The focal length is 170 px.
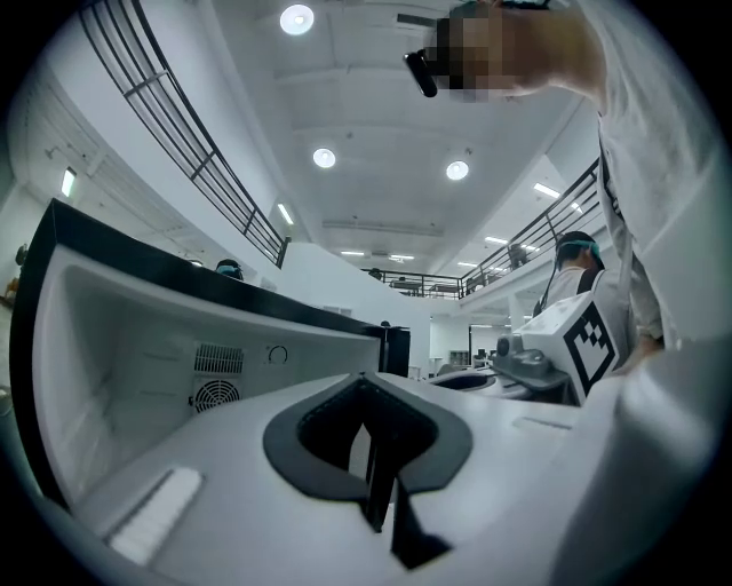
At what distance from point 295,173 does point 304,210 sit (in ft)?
4.80

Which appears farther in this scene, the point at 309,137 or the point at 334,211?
the point at 334,211

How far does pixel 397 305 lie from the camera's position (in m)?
4.35

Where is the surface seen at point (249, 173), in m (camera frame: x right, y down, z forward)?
(-2.460, -2.544, 2.998)

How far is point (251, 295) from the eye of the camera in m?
0.13

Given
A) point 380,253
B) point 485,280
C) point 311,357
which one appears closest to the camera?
point 311,357

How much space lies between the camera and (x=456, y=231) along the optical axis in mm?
6296

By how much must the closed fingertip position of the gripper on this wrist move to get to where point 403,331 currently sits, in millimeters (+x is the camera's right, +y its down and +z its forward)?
(69, 26, 197)

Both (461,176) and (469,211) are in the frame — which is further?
(469,211)

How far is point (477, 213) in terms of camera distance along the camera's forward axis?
5.17 m

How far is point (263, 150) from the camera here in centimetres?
313.9

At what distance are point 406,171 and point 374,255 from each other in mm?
4991

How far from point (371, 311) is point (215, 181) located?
4214 millimetres

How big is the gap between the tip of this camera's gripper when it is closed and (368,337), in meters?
0.17

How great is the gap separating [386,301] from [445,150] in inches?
170.14

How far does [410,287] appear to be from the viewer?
256.50 inches

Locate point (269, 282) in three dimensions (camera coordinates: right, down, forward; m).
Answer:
(-2.359, -0.159, 4.120)

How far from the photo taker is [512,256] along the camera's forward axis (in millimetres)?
3850

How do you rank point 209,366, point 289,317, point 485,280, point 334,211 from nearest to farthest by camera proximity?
point 289,317, point 209,366, point 485,280, point 334,211

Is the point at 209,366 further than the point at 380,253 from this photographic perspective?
No

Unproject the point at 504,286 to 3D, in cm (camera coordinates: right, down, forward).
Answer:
(360.6, -4.1, 359.9)

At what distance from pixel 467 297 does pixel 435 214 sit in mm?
3150

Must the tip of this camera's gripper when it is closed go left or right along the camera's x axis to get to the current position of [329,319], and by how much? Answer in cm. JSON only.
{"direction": "left", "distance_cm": 4.7}

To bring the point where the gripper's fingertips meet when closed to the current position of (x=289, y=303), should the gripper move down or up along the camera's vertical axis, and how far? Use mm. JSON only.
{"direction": "up", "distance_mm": 38}

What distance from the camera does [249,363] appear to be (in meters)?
0.30

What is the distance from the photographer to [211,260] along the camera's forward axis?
3.41m

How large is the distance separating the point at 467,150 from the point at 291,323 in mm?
5561
